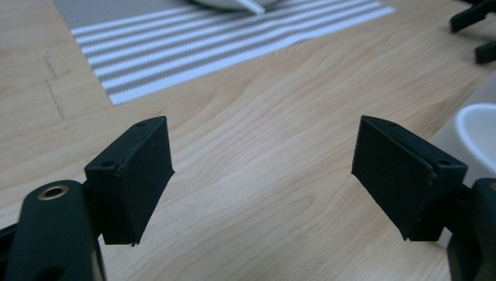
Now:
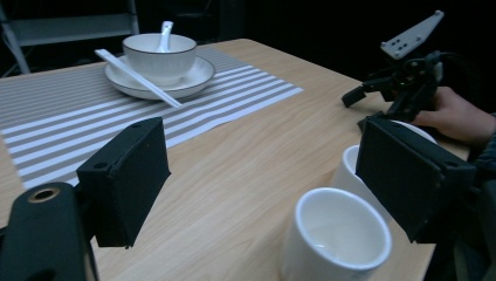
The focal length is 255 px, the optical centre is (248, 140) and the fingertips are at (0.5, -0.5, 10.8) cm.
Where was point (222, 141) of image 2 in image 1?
[307, 58]
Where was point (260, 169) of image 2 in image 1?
[355, 92]
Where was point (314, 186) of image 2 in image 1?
[420, 119]
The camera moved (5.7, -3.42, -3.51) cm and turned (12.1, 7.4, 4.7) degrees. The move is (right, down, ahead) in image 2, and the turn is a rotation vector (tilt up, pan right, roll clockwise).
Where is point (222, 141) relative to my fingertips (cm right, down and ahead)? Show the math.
Same point in image 1: (307, 58)
Lens distortion: small
Without the rotation = (307, 58) rotated by (-12.1, -7.4, -4.7) degrees = (267, 113)
Parallax in x = 267 − 222 = 45 px
Pixels from centre = 267 − 248 = 19 px
Depth = (focal length × move right − pixels from centre × move ahead) / parallax = (255 × 5.7 − 19 × (-3.51)) / 45 = (1453.5 − (-66.69)) / 45 = 1520.19 / 45 = 33.8 cm
Right of the camera = (x − centre x) × depth / focal length = (222 − 248) × 33.8 / 255 = -3.4 cm
Down from the camera = (y − centre y) × depth / focal length = (141 − 140) × 33.8 / 255 = 0.1 cm
Offset = (right, down, depth) − fingertips = (-3.4, 0.1, 33.8) − (0.5, -0.5, 10.8) = (-3.9, 0.6, 23.0) cm
Between the fingers? no
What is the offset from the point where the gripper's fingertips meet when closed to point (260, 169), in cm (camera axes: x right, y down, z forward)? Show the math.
Same point in image 1: (355, 92)
Lens distortion: small
Without the rotation = (355, 92) rotated by (-12.1, -7.4, -4.7) degrees = (315, 141)
Parallax in x = 315 − 260 = 55 px
Pixels from centre = 315 − 248 = 67 px
Depth = (focal length × move right − pixels from centre × move ahead) / parallax = (255 × 5.7 − 67 × (-3.51)) / 55 = (1453.5 − (-235.17)) / 55 = 1688.67 / 55 = 30.7 cm
Right of the camera = (x − centre x) × depth / focal length = (260 − 248) × 30.7 / 255 = 1.4 cm
Down from the camera = (y − centre y) × depth / focal length = (169 − 140) × 30.7 / 255 = 3.5 cm
Offset = (right, down, depth) − fingertips = (1.4, 3.5, 30.7) − (0.5, -0.5, 10.8) = (0.9, 4.0, 19.9) cm
Between the fingers? no
